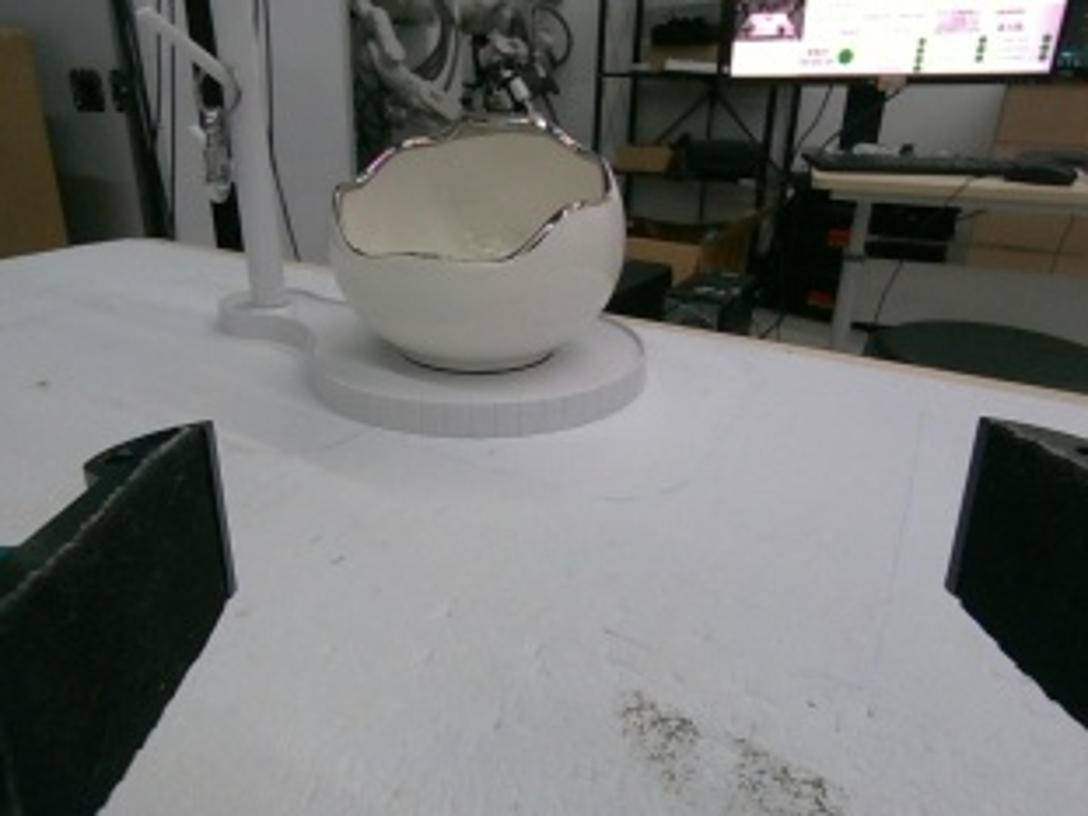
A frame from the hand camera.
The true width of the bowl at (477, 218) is 0.125 m.
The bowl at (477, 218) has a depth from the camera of 0.387 m.
